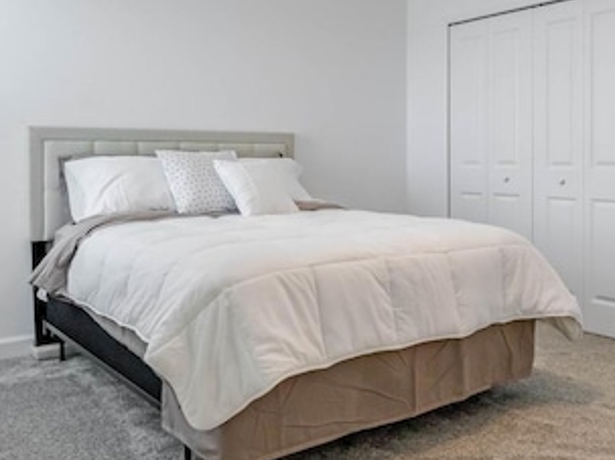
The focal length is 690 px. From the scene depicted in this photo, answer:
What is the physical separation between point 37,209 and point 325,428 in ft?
7.04

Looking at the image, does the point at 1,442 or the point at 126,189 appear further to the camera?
the point at 126,189

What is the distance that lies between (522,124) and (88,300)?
2817mm

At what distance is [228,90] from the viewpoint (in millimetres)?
4375

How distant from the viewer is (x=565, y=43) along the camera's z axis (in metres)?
3.98

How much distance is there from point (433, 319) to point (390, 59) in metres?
3.02

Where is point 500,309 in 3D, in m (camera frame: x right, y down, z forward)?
(0.77, 0.31, 2.75)

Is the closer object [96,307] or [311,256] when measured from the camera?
[311,256]

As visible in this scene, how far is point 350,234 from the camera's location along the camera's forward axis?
2762 millimetres

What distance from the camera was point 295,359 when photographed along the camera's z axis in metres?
2.19

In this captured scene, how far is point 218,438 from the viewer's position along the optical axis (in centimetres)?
217

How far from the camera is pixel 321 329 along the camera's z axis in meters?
2.30

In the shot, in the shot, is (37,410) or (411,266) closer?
(411,266)

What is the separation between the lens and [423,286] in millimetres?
2534

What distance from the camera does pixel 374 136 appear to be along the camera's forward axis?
5.07 meters

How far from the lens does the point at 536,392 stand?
3028 millimetres

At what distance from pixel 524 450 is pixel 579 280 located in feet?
6.26

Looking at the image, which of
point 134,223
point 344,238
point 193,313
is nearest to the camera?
point 193,313

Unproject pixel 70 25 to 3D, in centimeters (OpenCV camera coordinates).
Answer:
(-128, -112, 380)

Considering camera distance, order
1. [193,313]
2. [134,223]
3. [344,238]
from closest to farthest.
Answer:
1. [193,313]
2. [344,238]
3. [134,223]

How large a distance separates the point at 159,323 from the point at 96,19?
2.26m

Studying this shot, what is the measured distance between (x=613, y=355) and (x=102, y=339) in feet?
8.22

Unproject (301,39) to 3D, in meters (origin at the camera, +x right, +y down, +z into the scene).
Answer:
(-0.04, -1.30, 4.64)
